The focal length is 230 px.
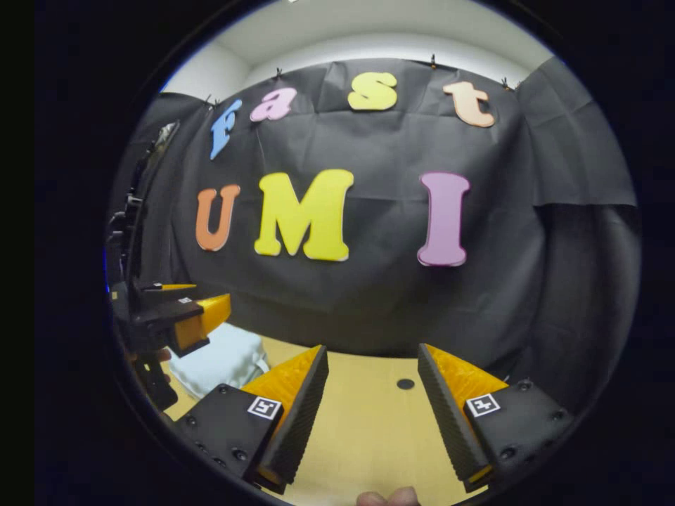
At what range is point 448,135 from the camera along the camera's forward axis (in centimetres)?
59.4

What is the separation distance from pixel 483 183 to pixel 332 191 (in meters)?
0.477

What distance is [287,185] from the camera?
2.276 ft

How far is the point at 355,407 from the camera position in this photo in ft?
1.326

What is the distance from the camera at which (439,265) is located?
22.47 inches

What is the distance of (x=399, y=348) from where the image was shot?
2.057ft

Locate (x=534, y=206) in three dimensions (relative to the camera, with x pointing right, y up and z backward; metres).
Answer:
(0.676, 0.197, -0.541)

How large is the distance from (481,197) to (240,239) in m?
0.807

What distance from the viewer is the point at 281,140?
0.709 m

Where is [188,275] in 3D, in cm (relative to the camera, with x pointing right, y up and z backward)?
(-67.9, -10.8, -83.4)

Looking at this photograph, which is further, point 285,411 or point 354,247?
point 354,247

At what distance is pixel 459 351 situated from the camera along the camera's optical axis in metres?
0.578

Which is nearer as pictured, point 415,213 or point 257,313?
point 415,213

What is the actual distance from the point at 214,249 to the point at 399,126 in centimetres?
83.9

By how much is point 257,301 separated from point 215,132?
3.004ft

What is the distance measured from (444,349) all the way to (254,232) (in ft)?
2.480

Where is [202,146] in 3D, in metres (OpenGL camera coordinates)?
(-0.697, 0.588, -0.836)

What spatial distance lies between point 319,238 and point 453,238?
38.6cm

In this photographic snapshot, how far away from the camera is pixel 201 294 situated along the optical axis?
2.639 feet

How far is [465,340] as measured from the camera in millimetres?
574

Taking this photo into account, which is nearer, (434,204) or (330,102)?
(434,204)
